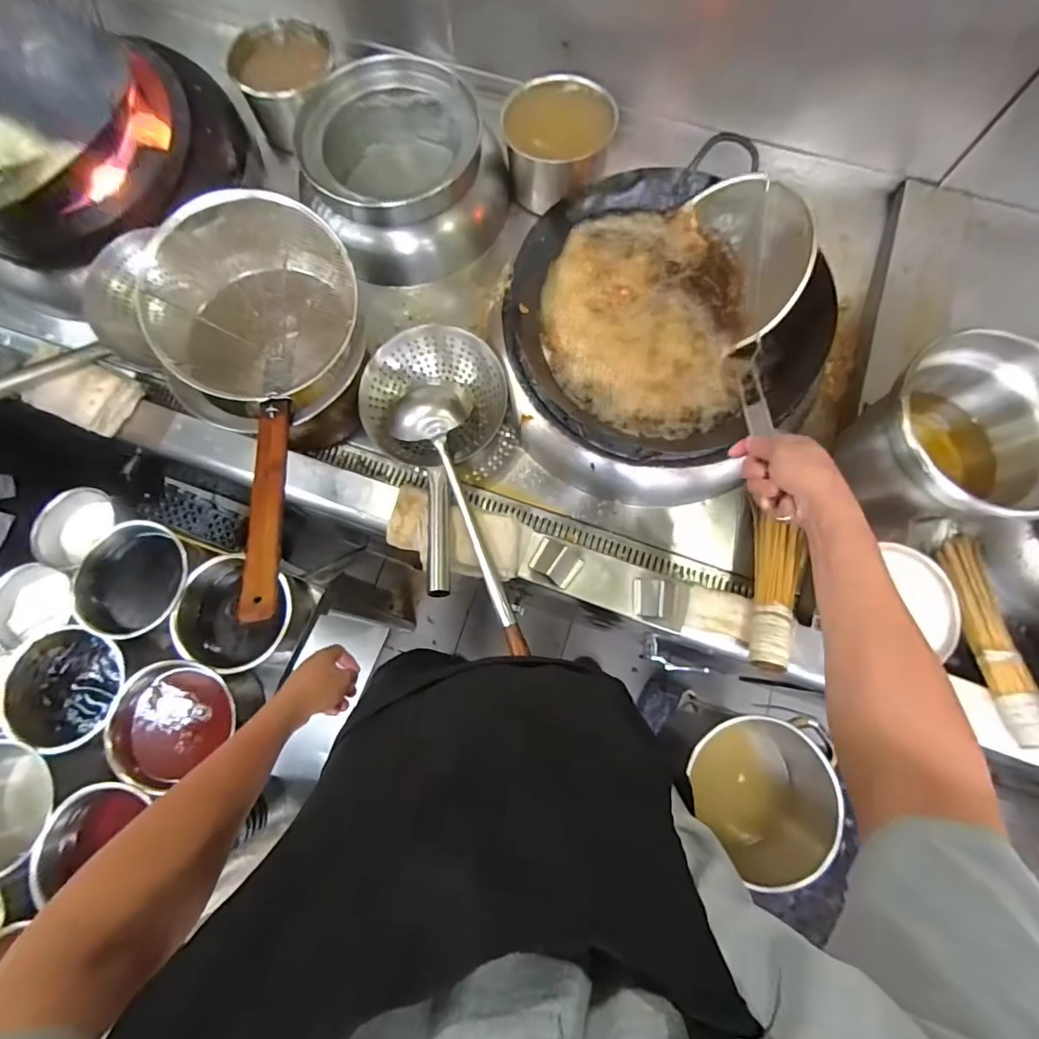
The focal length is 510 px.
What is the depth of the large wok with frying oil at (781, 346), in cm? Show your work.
Endpoints: (503, 311), (838, 313)
Physical size ~ 47.5 cm
Apparent size = sqrt((838 - 503)**2 + (313 - 311)**2) = 335 px
Distance = focal length * physical size / apparent size = 510 * 47.5 / 335 = 72.3 cm
